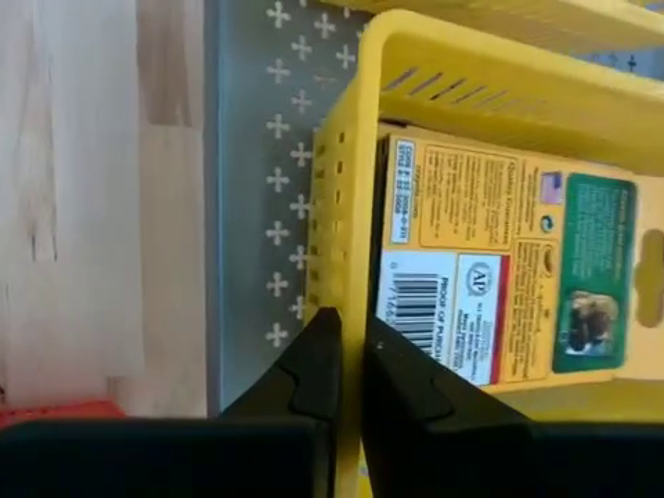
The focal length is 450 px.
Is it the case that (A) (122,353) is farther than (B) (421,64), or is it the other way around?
(A) (122,353)

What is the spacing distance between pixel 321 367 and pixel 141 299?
0.722 ft

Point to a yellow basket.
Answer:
[336,220]

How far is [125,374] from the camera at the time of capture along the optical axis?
10.26 inches

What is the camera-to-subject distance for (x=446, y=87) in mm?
121

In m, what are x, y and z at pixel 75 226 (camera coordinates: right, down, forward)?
(-0.143, -0.013, 0.240)

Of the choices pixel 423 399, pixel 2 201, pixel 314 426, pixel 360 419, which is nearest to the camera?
pixel 314 426

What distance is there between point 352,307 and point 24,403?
235 mm

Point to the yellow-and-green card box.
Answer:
[511,270]

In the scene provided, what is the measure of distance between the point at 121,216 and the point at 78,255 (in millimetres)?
32

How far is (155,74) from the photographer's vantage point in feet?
0.836

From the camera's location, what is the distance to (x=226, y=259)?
0.425 feet

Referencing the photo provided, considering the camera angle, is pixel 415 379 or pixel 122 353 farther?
pixel 122 353

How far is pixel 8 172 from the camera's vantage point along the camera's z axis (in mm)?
221

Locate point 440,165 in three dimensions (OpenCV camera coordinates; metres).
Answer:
(0.034, -0.027, 0.146)

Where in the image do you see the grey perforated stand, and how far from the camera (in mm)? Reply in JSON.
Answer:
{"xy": [255, 165], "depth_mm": 131}

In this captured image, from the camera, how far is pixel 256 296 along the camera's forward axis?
136 millimetres

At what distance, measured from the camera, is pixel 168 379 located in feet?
0.902

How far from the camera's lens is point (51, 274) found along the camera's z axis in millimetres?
236

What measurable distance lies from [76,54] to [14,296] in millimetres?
134
